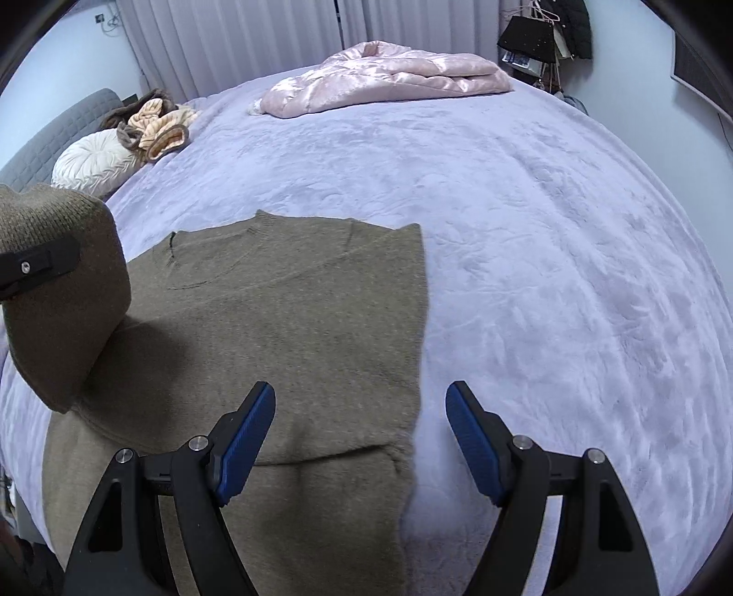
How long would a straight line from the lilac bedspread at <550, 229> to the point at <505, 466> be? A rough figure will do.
roughly 24 cm

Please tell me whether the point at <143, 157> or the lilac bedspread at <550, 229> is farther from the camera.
the point at <143, 157>

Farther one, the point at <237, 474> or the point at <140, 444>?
the point at <140, 444>

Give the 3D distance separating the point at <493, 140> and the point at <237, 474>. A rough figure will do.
roughly 43 cm

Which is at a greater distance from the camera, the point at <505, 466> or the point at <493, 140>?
the point at <493, 140>

